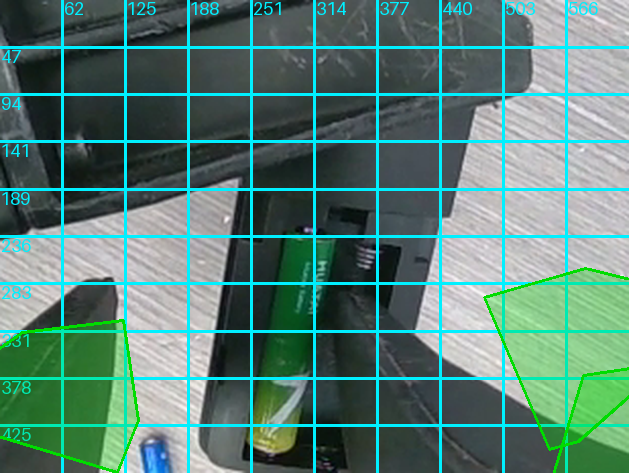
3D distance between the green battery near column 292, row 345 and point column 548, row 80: 22 cm.
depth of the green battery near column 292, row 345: 14 cm.
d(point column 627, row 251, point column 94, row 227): 21 cm.
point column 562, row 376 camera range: 33 cm.
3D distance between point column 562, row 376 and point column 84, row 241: 20 cm.
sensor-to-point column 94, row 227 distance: 32 cm.
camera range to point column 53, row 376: 10 cm.
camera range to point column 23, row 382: 9 cm.
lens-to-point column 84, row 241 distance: 32 cm.
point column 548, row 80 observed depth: 33 cm.
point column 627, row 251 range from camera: 33 cm.
